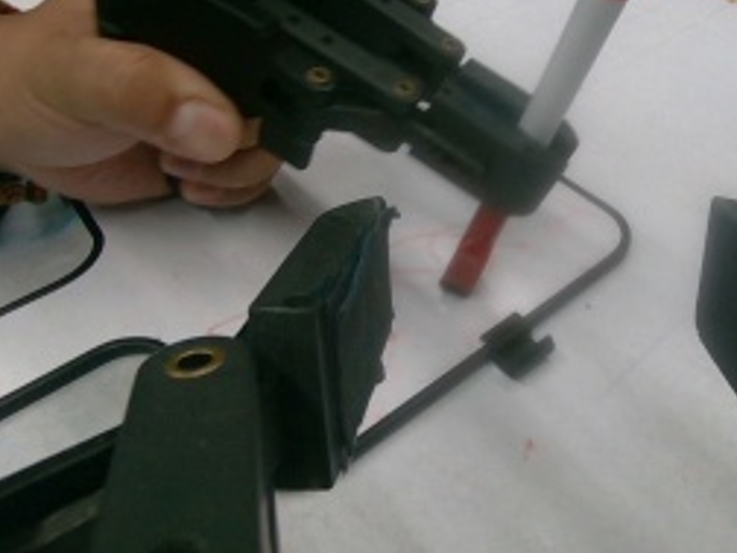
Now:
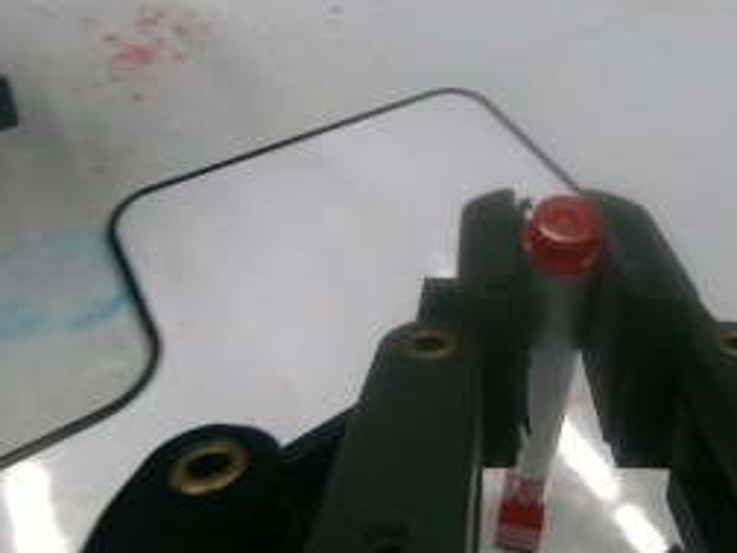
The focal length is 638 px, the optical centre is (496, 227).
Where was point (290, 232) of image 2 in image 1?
hidden
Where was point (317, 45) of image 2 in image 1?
hidden
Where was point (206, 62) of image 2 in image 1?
hidden
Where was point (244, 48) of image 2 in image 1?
hidden
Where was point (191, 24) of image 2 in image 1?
hidden
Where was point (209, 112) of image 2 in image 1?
hidden
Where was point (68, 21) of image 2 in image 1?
hidden
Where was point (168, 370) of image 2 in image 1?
[108, 253]
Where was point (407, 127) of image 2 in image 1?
hidden
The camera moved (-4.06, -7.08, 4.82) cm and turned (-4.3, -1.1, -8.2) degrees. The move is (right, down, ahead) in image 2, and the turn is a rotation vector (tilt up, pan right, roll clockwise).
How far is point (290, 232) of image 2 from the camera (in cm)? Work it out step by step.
In image 1: hidden, so can't triangulate
Estimated depth: about 22.8 cm
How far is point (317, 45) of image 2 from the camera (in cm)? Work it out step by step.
In image 1: hidden, so can't triangulate
Estimated depth: about 31.1 cm
